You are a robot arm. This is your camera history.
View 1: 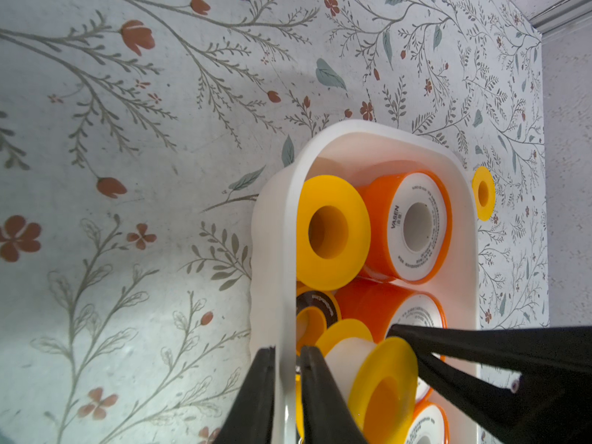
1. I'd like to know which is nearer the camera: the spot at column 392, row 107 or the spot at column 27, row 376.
The spot at column 27, row 376.
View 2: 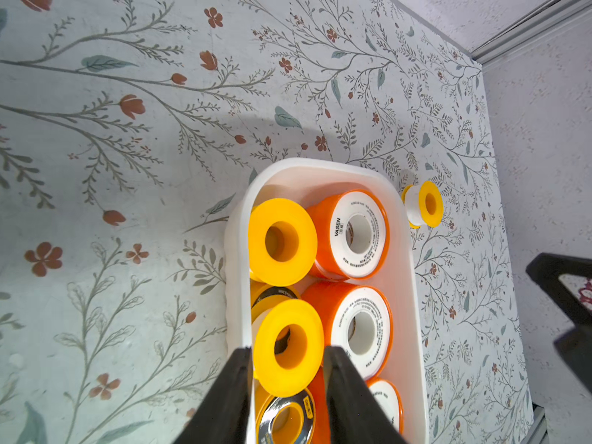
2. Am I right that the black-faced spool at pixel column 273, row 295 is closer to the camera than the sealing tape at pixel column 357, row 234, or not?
Yes.
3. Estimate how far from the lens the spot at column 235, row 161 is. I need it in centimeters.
21.1 centimetres.
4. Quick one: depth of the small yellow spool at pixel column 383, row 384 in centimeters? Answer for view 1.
11.0 centimetres.
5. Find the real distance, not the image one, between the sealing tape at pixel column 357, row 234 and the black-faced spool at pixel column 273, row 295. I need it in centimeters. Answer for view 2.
9.1 centimetres.
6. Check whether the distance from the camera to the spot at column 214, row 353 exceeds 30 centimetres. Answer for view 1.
No.
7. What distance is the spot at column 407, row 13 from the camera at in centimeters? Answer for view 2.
40.7 centimetres.
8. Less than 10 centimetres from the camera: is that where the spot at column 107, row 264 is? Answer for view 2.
No.
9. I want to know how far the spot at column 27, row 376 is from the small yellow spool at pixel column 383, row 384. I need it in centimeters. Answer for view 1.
15.4 centimetres.
